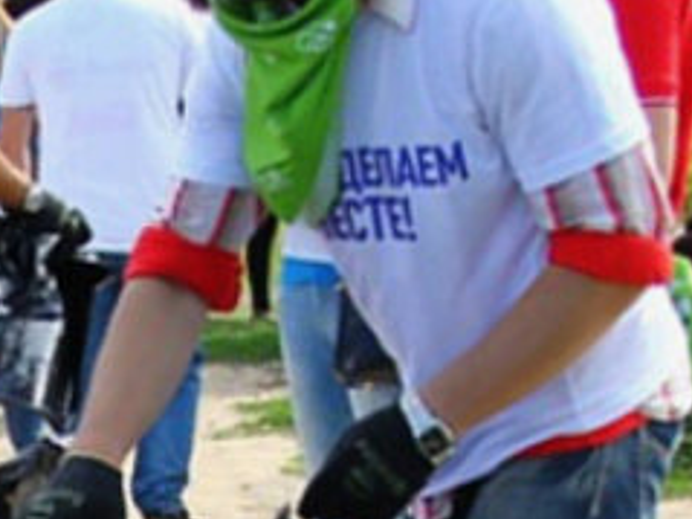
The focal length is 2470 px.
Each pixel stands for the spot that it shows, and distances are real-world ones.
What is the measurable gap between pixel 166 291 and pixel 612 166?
2.04 ft

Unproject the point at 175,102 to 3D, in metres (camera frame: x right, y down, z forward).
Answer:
(-0.45, -0.41, 6.53)

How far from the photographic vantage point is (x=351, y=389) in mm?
4733

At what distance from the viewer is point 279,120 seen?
110 inches

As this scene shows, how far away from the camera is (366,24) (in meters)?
2.80

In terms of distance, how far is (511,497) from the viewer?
2.96 m

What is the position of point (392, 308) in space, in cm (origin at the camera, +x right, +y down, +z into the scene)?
(5, 6, 294)

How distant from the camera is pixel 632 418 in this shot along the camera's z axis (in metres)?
2.97

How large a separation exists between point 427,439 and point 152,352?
39cm

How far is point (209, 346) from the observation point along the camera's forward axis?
10.6 metres

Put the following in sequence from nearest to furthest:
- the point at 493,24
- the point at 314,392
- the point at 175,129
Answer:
the point at 493,24, the point at 314,392, the point at 175,129

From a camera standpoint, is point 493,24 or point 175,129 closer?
point 493,24

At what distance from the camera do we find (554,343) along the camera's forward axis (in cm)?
275

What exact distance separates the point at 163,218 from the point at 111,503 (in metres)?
0.36

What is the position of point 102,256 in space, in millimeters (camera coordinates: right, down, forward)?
(-625, -8, 6335)

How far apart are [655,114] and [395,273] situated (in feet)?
2.36

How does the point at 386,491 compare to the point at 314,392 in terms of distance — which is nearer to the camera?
the point at 386,491

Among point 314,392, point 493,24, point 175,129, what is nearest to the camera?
point 493,24

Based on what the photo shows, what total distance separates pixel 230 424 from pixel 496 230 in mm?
6016

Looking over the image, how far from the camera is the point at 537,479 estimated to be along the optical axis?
9.65ft

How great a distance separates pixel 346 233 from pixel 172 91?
3.62m

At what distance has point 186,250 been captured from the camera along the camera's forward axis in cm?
301

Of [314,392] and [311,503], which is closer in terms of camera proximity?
[311,503]
